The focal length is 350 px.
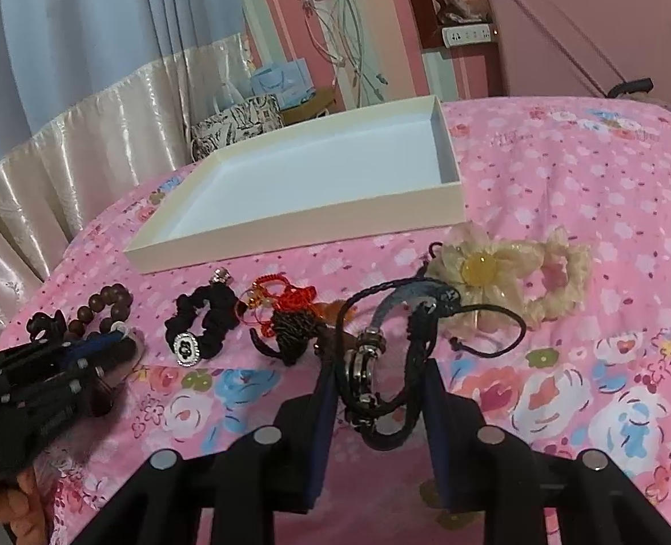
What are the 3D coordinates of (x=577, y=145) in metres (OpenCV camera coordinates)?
(0.222, -0.122, 0.257)

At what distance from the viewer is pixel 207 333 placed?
0.718 ft

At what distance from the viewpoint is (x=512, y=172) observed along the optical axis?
0.849ft

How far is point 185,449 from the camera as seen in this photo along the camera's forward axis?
165mm

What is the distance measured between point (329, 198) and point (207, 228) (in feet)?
0.479

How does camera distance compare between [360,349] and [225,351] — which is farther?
[225,351]

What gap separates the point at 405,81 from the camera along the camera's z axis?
992mm

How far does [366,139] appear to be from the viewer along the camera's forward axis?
0.411 meters

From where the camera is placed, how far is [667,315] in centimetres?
12.3

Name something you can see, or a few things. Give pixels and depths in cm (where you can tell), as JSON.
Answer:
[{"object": "black braided cord bracelet", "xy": [376, 360]}, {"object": "cream flower scrunchie", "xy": [513, 274], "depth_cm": 15.5}, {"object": "pink headboard", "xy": [633, 34], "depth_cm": 54.7}]

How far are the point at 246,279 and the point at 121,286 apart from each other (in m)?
0.161

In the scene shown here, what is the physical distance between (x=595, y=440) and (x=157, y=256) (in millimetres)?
360

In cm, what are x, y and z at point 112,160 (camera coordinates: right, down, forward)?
(-50.3, -24.4, 64.0)

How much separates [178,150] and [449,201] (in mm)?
703

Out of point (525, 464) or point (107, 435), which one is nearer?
point (525, 464)

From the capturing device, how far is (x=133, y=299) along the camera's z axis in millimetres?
313

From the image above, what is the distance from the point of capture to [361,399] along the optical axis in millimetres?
119

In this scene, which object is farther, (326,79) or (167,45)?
(326,79)
